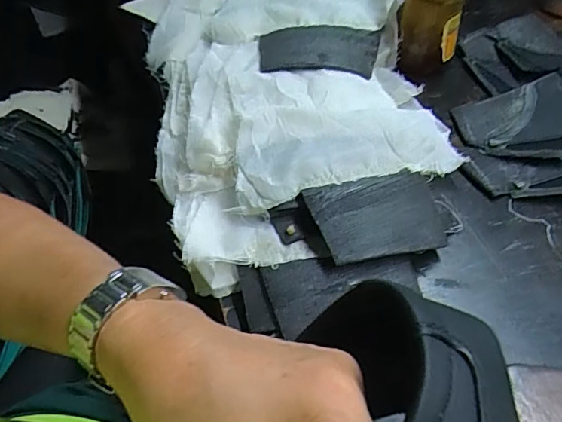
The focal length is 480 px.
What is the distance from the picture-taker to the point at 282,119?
386mm

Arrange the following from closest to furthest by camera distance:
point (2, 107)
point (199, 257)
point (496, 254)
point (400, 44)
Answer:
point (199, 257), point (496, 254), point (400, 44), point (2, 107)

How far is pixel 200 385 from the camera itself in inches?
6.62

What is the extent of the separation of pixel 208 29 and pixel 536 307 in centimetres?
40.6

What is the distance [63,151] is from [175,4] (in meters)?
0.247

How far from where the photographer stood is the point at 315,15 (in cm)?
48.0

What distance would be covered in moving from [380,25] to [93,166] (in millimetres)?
496

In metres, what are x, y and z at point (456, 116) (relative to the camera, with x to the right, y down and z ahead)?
(0.166, -0.090, 0.455)

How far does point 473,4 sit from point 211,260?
1.494ft

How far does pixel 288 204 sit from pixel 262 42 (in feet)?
0.658

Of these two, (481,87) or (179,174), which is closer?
(179,174)

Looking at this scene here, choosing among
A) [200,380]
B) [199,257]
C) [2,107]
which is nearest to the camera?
[200,380]

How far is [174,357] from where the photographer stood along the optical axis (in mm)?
176

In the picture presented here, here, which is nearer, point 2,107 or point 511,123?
point 511,123

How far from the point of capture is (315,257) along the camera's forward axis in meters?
0.343

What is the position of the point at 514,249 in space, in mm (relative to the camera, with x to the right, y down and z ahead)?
(184, 30, 378)

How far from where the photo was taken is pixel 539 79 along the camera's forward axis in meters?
0.452

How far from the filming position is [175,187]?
0.398 meters

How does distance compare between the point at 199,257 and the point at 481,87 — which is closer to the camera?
the point at 199,257

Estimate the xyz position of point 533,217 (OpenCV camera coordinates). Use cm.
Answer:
(20.9, 0.5, 39.5)

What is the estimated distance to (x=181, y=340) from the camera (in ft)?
0.602

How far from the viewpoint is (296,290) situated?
1.108ft

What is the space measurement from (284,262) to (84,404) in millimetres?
240
